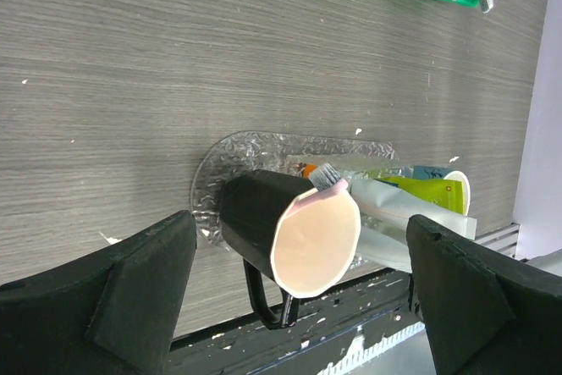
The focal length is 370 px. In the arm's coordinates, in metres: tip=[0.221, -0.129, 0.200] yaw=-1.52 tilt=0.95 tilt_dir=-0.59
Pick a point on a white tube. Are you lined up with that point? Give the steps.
White tube: at (384, 201)
Spot straight below the gripper: (152, 167)
Offset right in the image: about 0.159 m
Offset up in the image: about -0.033 m
Image right, in the arm's axes = (cos(yaw), sin(yaw)) = (cos(-1.52), sin(-1.52)) = (0.051, -0.999)
Image up, in the arm's axes = (-sin(yaw), cos(yaw)) = (0.999, 0.051)
Move = offset right * image right + offset up * image up = 0.159 * (0.051, -0.999) + (-0.033) * (0.999, 0.051) = (-0.025, -0.161) m
Goal = tip + move = (0.221, -0.129) + (-0.025, -0.161) = (0.196, -0.290) m
Distance to move = sqrt((-0.025)^2 + (-0.161)^2) = 0.163 m
Lined up (within 0.02 m)? 0.163 >= 0.02, so no
